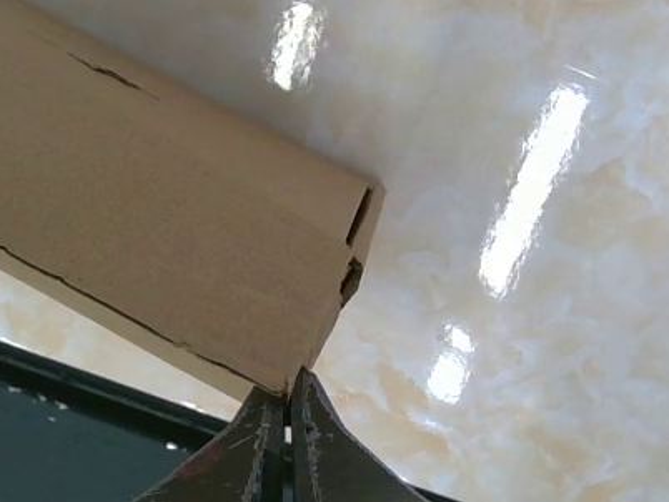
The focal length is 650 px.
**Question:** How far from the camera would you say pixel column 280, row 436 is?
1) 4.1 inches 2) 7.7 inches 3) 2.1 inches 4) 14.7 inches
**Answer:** 1

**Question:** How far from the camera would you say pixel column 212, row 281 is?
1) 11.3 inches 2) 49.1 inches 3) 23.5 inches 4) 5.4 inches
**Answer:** 4

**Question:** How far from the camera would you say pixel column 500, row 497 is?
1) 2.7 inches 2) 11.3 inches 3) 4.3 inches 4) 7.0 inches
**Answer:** 2

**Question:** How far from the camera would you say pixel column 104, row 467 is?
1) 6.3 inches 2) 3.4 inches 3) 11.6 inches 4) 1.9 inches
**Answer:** 3

